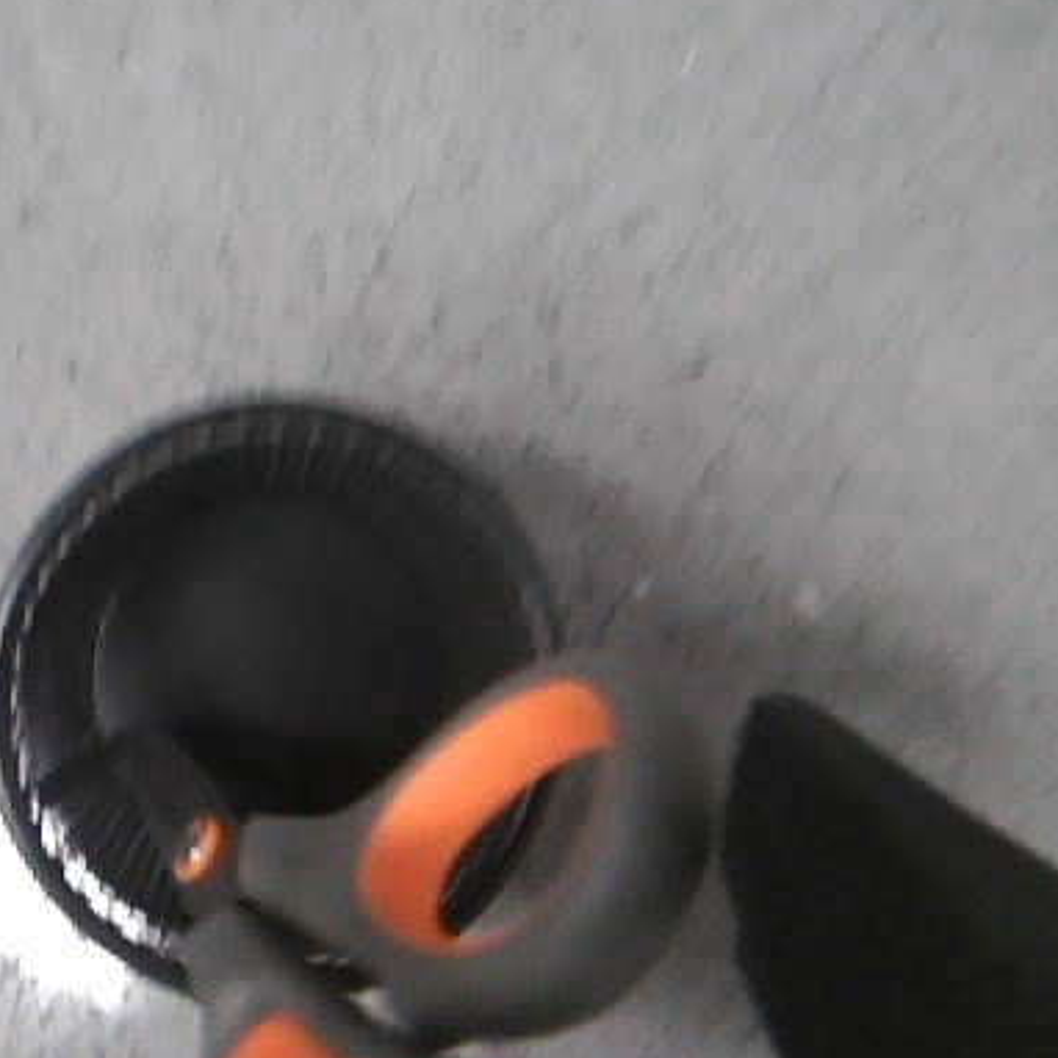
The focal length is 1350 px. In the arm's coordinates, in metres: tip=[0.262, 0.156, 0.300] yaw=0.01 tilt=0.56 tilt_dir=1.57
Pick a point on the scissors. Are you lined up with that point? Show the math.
Scissors: pixel (347, 884)
Where the gripper would land: (342, 794)
Gap right in the picture ≈ 0.000 m
Gap up in the picture ≈ -0.009 m
Picture right, in the arm's axes = (cos(yaw), sin(yaw)) = (cos(0.01), sin(0.01)) = (1.000, 0.010)
Picture up, in the arm's axes = (-sin(yaw), cos(yaw)) = (-0.010, 1.000)
Move = gap right × picture right + gap up × picture up = 0.000 × (1.000, 0.010) + (-0.009) × (-0.010, 1.000) = (0.000, -0.009) m
Goal = tip + move = (0.262, 0.156) + (0.000, -0.009) = (0.262, 0.147) m
Length of the move = √(0.000² + (-0.009)²) = 0.009 m
Lined up (within 0.02 m)? 0.009 < 0.02, so yes
